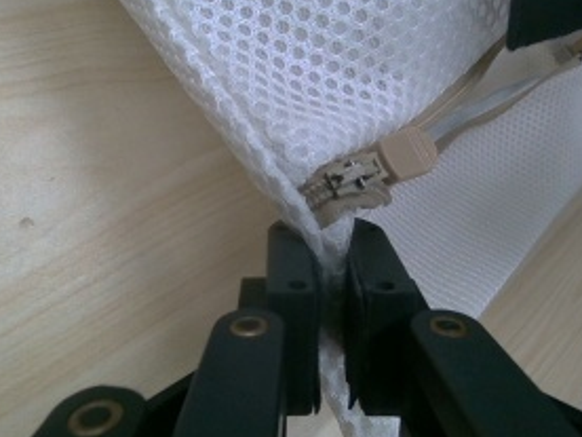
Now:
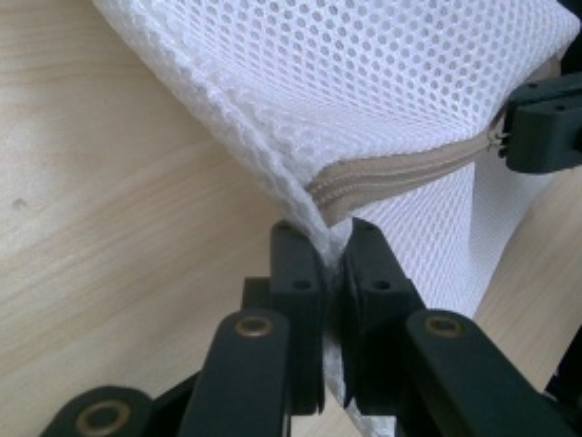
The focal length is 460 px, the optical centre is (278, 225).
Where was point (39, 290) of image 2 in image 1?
[49, 315]
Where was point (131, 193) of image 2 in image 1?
[147, 206]
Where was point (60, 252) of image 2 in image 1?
[70, 273]
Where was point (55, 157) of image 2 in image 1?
[64, 171]
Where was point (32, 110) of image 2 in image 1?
[38, 122]
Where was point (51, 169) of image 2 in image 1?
[59, 185]
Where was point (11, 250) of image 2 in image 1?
[18, 273]
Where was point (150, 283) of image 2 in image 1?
[170, 304]
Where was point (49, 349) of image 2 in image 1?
[62, 379]
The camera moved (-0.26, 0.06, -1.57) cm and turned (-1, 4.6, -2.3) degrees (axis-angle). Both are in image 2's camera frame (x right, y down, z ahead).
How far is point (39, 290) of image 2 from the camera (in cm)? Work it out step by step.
In image 1: (49, 315)
Lens distortion: small
Without the rotation = (49, 315) rotated by (1, -4.6, 2.3) degrees = (-2, 300)
Parallax in x = -2 - 39 = -41 px
Pixels from centre = -2 - 278 = -280 px
Depth = (focal length × move right - pixels from centre × move ahead) / parallax = (460 × (-0.26) - (-280) × (-1.57)) / (-41) = (-119.6 - 439.6) / (-41) = -559.2 / (-41) = 13.6 cm
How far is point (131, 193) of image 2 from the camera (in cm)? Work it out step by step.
In image 1: (147, 206)
Lens distortion: small
Without the rotation = (147, 206) rotated by (1, -4.6, 2.3) degrees = (107, 191)
Parallax in x = 107 - 131 = -24 px
Pixels from centre = 107 - 278 = -171 px
Depth = (focal length × move right - pixels from centre × move ahead) / parallax = (460 × (-0.26) - (-171) × (-1.57)) / (-24) = (-119.6 - 268.47) / (-24) = -388.07 / (-24) = 16.2 cm
